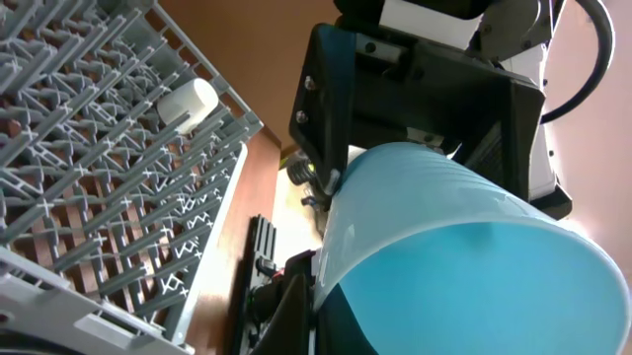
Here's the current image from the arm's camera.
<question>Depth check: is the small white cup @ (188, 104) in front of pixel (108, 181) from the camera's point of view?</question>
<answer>No.</answer>
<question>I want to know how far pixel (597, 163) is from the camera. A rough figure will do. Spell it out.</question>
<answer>Two hundred forty-nine centimetres.</answer>
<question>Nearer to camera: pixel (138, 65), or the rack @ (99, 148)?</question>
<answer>The rack @ (99, 148).</answer>
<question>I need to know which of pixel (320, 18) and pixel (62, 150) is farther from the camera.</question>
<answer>Pixel (320, 18).</answer>
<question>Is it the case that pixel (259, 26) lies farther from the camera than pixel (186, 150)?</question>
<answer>Yes.</answer>
